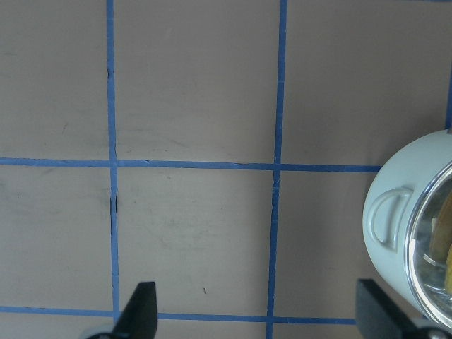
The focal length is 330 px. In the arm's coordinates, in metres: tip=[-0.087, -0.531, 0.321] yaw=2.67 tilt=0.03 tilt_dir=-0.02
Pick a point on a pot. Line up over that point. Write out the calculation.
Pot: pixel (407, 215)
Spot straight below the gripper: (243, 183)
Offset right in the image ≈ 0.170 m
Offset up in the image ≈ -0.014 m
Image right, in the arm's axes = (cos(yaw), sin(yaw)) = (cos(2.67), sin(2.67)) = (-0.891, 0.454)
Image up, in the arm's axes = (-sin(yaw), cos(yaw)) = (-0.454, -0.891)
Move = offset right × image right + offset up × image up = 0.170 × (-0.891, 0.454) + (-0.014) × (-0.454, -0.891) = (-0.145, 0.090) m
New position = tip + move = (-0.087, -0.531) + (-0.145, 0.090) = (-0.232, -0.441) m
Distance to move = √((-0.145)² + 0.090²) = 0.171 m
Lined up to begin with (within 0.02 m)? 0.171 ≥ 0.02, so no
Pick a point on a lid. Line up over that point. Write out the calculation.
Lid: pixel (431, 287)
Spot straight below the gripper: (243, 183)
Offset right in the image ≈ 0.210 m
Offset up in the image ≈ -0.104 m
Image right, in the arm's axes = (cos(yaw), sin(yaw)) = (cos(2.67), sin(2.67)) = (-0.891, 0.454)
Image up, in the arm's axes = (-sin(yaw), cos(yaw)) = (-0.454, -0.891)
Move = offset right × image right + offset up × image up = 0.210 × (-0.891, 0.454) + (-0.104) × (-0.454, -0.891) = (-0.140, 0.188) m
New position = tip + move = (-0.087, -0.531) + (-0.140, 0.188) = (-0.227, -0.343) m
Distance to move = √((-0.140)² + 0.188²) = 0.234 m
Lined up to begin with (within 0.02 m)? 0.234 ≥ 0.02, so no
